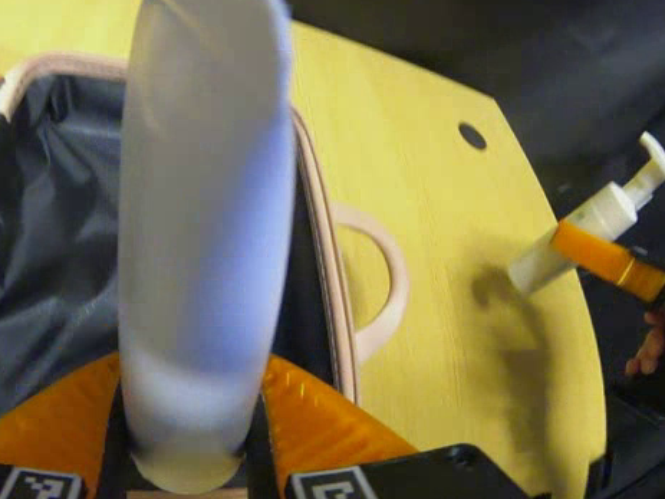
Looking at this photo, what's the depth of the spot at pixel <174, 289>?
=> 8.0 cm
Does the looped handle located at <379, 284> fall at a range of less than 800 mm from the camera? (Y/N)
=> Y
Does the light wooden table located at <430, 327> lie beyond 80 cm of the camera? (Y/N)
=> N
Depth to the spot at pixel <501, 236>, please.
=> 50.6 cm
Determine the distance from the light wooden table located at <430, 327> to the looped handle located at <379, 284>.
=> 6.3 cm
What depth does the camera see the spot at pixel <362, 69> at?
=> 54.1 cm
